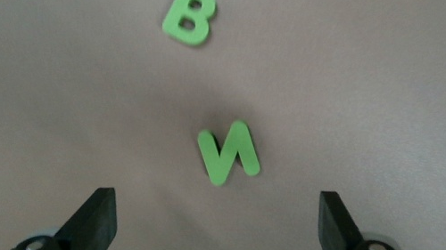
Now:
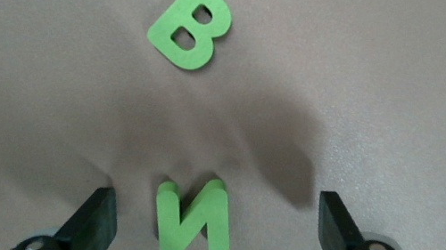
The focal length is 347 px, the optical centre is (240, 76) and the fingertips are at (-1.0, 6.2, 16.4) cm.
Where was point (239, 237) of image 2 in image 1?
[266, 160]
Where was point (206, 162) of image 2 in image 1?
[227, 109]
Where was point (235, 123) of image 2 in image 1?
[239, 77]
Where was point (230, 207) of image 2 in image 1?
[254, 138]
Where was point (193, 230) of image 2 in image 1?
[229, 159]
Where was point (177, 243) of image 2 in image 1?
[220, 171]
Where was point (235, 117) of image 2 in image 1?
[239, 73]
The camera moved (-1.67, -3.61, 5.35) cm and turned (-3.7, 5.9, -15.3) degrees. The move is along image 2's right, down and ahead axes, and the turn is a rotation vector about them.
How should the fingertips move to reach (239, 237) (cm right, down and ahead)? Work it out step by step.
Same point in image 1: (266, 160)
Lens distortion: small
Without the rotation = (266, 160) rotated by (3.7, -5.9, 15.3) degrees = (211, 136)
Parallax in y = 136 - 237 = -101 px
Pixels from centre = 136 - 76 = 60 px
Depth = (focal length × move down - pixels from centre × move ahead) / parallax = (347 × (-3.61) - 60 × 5.35) / (-101) = (-1252.67 - 321) / (-101) = -1573.67 / (-101) = 15.6 cm
Right of the camera = (x - centre x) × depth / focal length = (239 - 240) × 15.6 / 347 = 0.0 cm
Down from the camera = (y - centre y) × depth / focal length = (237 - 76) × 15.6 / 347 = 7.2 cm
From the fingertips = (right, down, depth) - fingertips = (0.0, 7.2, 15.6) - (-1.0, 6.2, 16.4) = (1.0, 1.0, -0.8) cm
Between the fingers? yes
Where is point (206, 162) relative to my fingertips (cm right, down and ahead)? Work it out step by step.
Same point in image 1: (227, 109)
Lens distortion: small
Without the rotation = (227, 109) rotated by (3.7, -5.9, 15.3) degrees = (186, 78)
Parallax in y = 78 - 162 = -84 px
Pixels from centre = 78 - 76 = 2 px
Depth = (focal length × move down - pixels from centre × move ahead) / parallax = (347 × (-3.61) - 2 × 5.35) / (-84) = (-1252.67 - 10.7) / (-84) = -1263.37 / (-84) = 15.0 cm
Right of the camera = (x - centre x) × depth / focal length = (206 - 240) × 15.0 / 347 = -1.5 cm
Down from the camera = (y - centre y) × depth / focal length = (162 - 76) × 15.0 / 347 = 3.7 cm
From the fingertips = (right, down, depth) - fingertips = (-1.5, 3.7, 15.0) - (-1.0, 6.2, 16.4) = (-0.5, -2.5, -1.4) cm
Between the fingers? no
